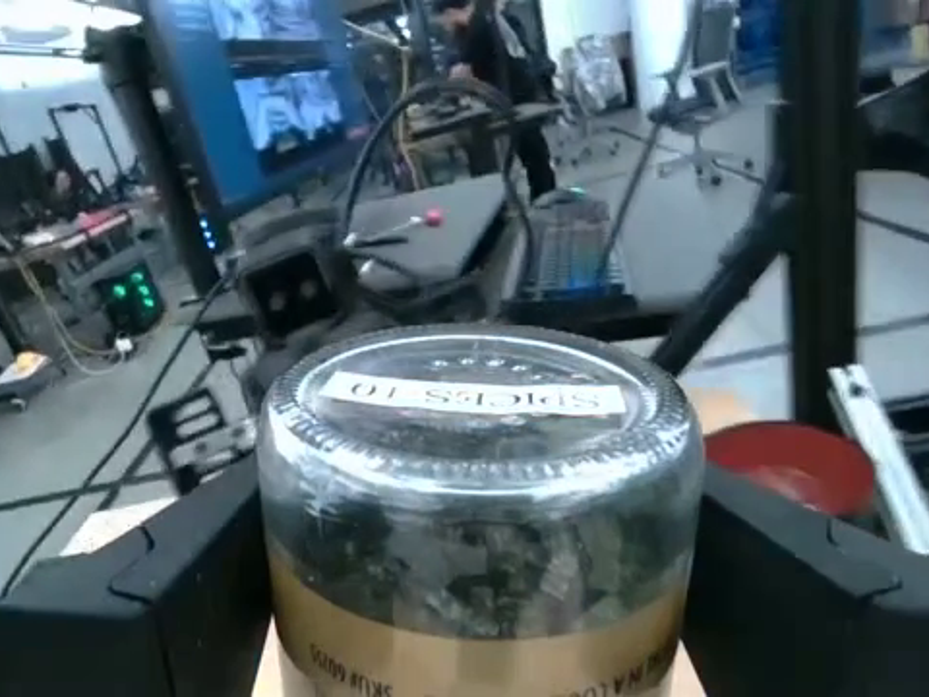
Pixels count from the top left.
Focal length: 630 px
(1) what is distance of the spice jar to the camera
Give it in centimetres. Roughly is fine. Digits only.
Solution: 6
